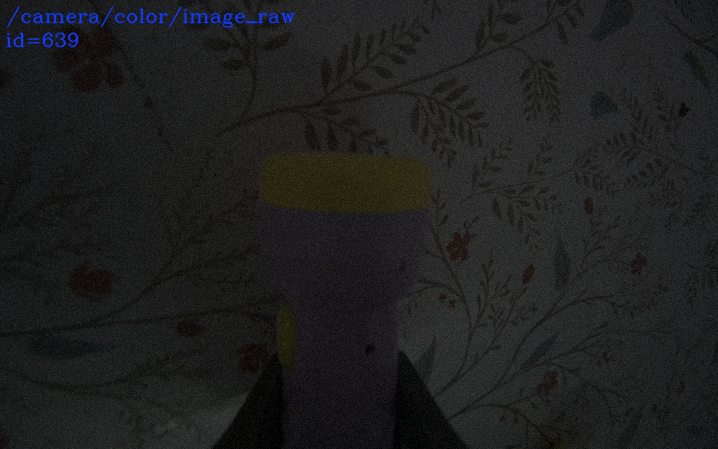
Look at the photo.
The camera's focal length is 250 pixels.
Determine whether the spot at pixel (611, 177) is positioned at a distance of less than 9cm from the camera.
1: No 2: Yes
1
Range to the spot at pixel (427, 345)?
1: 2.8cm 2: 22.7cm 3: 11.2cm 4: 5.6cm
3
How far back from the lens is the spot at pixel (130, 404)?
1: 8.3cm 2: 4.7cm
1
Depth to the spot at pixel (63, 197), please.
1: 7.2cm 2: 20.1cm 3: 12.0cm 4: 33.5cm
1
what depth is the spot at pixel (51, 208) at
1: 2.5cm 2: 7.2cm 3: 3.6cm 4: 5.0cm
2
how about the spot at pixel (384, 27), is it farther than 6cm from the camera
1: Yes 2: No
1
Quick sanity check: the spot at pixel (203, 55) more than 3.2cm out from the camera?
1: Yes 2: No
1
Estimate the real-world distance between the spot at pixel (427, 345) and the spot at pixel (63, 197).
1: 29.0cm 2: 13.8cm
2
